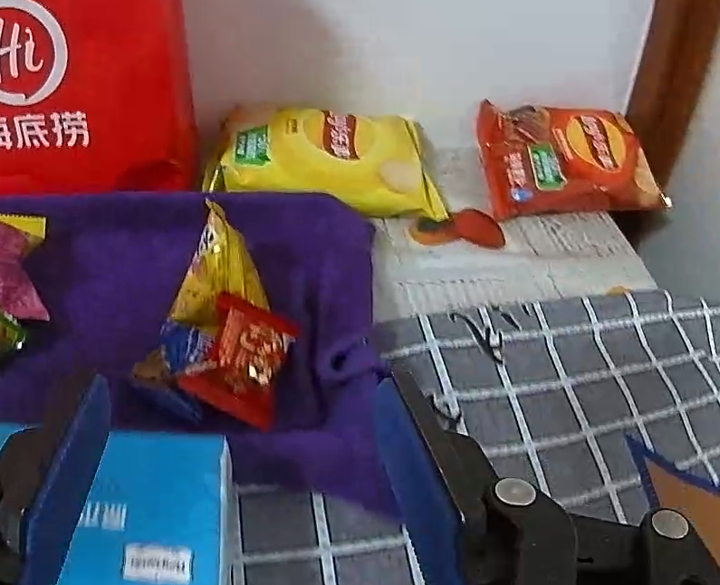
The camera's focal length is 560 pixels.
Operator: Depth of the surface at (571, 38) from the viewer, in centimeters?
Robot: Estimated at 47.8 cm.
Operator: Q: distance between the surface at (571, 38) and the surface at (551, 358), in centimeters?
Robot: About 31.8 cm, straight-line.
Operator: Does the camera see the surface at (363, 160) at a greater distance than the surface at (112, 114)? Reply YES or NO.
Robot: YES
Operator: Which sits further from the lens, the surface at (556, 158) or the surface at (463, 335)?
Robot: The surface at (556, 158) is further.
Operator: Compute the depth of the surface at (165, 195) in camera coordinates. Report lengths in centimeters.
Robot: Maybe 38.2 cm.
